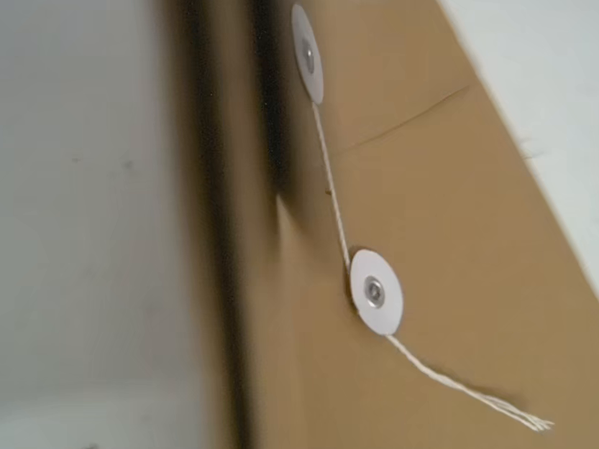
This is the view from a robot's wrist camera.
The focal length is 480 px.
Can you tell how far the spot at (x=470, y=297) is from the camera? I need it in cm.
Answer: 19.9 centimetres
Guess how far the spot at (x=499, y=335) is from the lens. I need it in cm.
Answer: 20.0 centimetres
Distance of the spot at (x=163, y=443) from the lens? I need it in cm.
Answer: 16.5 centimetres
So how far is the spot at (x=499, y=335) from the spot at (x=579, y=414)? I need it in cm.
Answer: 5.0 centimetres
